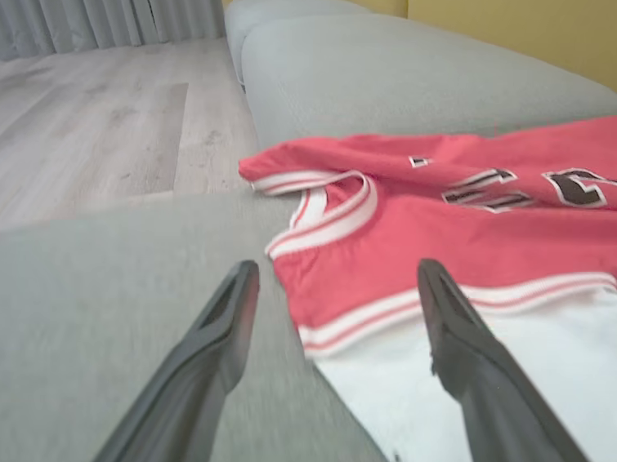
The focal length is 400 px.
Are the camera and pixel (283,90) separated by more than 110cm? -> no
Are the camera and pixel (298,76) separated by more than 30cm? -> yes
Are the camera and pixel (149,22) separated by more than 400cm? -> no
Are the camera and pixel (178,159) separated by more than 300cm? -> no
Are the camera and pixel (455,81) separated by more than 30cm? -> yes
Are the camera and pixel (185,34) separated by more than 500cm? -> no
